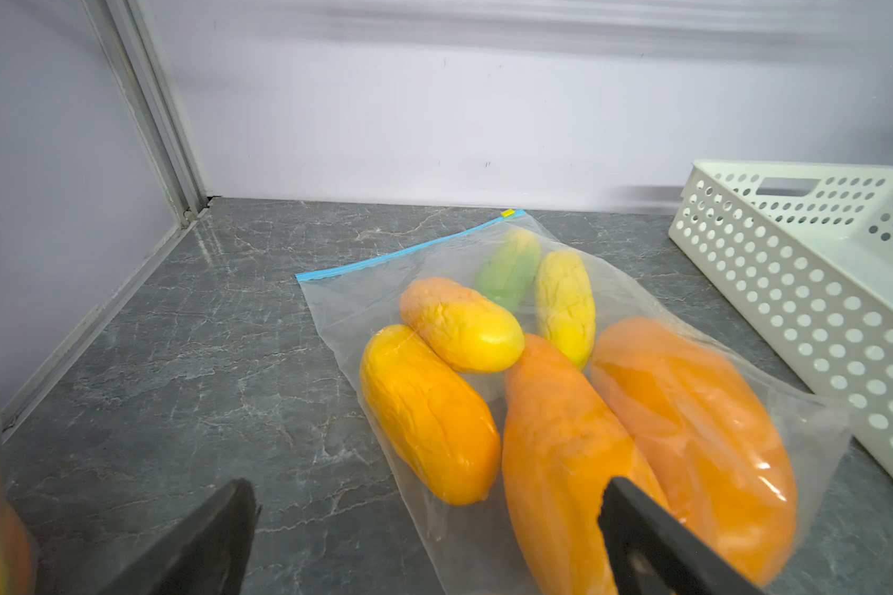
Left or right: where is the bag at (667, 422) relative to the jaws? Answer: Right
What lateral offset separates the mango at (434, 419) from the gripper's fingertips? Answer: Right: 0.8 centimetres
How far back from the lens is the basket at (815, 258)? Answer: 26.9 centimetres
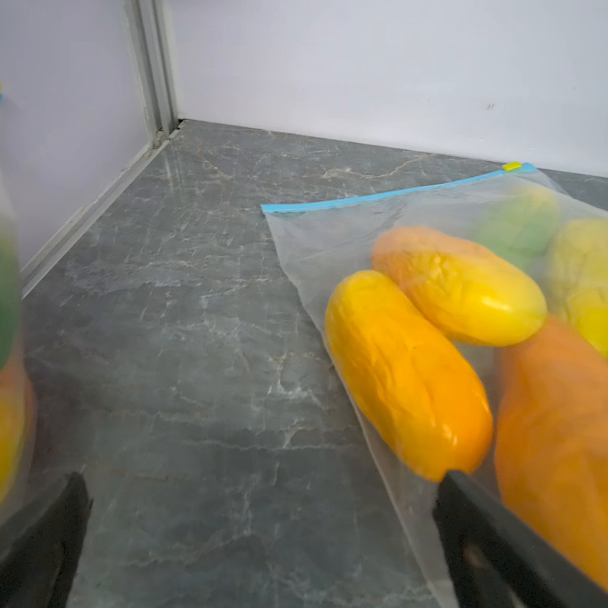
Left or right: where is the mango at (479, 299) relative to the jaws? Answer: Right
How far back from the lens is the mango at (479, 299)? Answer: 18.4 centimetres
